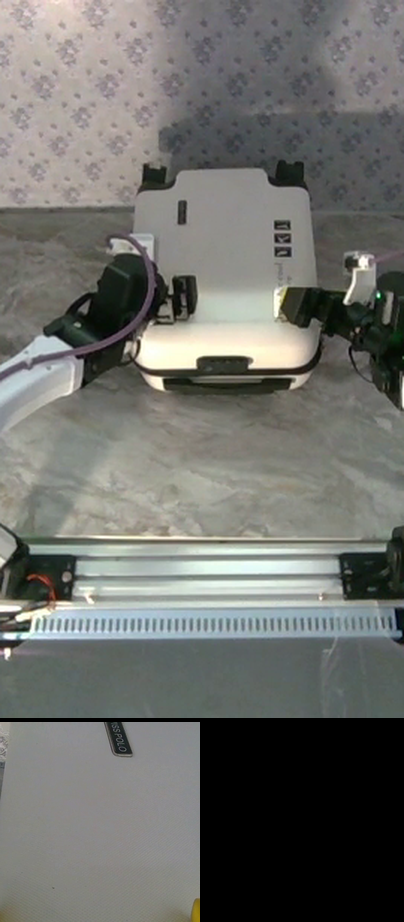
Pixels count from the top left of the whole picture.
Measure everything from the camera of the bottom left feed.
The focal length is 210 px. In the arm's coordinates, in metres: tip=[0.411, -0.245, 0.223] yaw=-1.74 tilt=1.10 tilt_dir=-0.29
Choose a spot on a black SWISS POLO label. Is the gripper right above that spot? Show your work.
Black SWISS POLO label: at (117, 742)
Spot straight below the gripper: (92, 914)
Gap right in the picture ~ 0.014 m
Gap up in the picture ~ 0.119 m
Picture right, in the arm's axes = (cos(yaw), sin(yaw)) = (cos(-1.74), sin(-1.74)) = (-0.168, -0.986)
Picture up, in the arm's axes = (-sin(yaw), cos(yaw)) = (0.986, -0.168)
Move = gap right * picture right + gap up * picture up = 0.014 * (-0.168, -0.986) + 0.119 * (0.986, -0.168) = (0.115, -0.034) m
Target = tip + move = (0.411, -0.245) + (0.115, -0.034) = (0.526, -0.279) m
Length of the move = sqrt(0.115**2 + (-0.034)**2) = 0.120 m
Lined up (within 0.02 m)? 0.120 >= 0.02, so no
